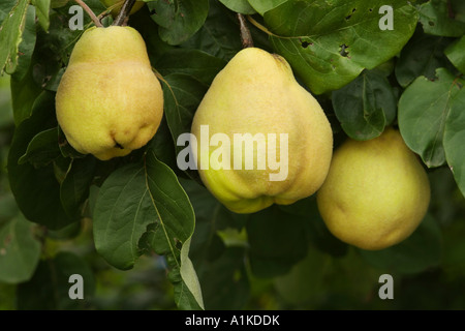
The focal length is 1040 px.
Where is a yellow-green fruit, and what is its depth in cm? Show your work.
Location: (261, 116)
Edges: (249, 48), (272, 203)
Span in the image = √((272 − 249)² + (203 − 48)²) = 157 px
Actual span ≈ 9.3 cm
Distance from the camera = focal length × actual span / span in the image = 1040 × 9.3 / 157 = 61.6 cm
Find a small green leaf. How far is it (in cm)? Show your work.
Location: (175, 230)
Edges: (152, 151), (193, 308)
Span in the image = √((193 − 152)² + (308 − 151)²) = 162 px
Actual span ≈ 10.0 cm
Distance from the camera = focal length × actual span / span in the image = 1040 × 10.0 / 162 = 64.2 cm
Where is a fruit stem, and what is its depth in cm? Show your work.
Location: (245, 32)
Edges: (240, 13), (248, 47)
Span in the image = √((248 − 240)² + (47 − 13)²) = 35 px
Actual span ≈ 2.1 cm
Distance from the camera = focal length × actual span / span in the image = 1040 × 2.1 / 35 = 62.4 cm
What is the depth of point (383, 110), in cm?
68.4
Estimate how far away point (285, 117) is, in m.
0.609
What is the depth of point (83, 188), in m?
0.690
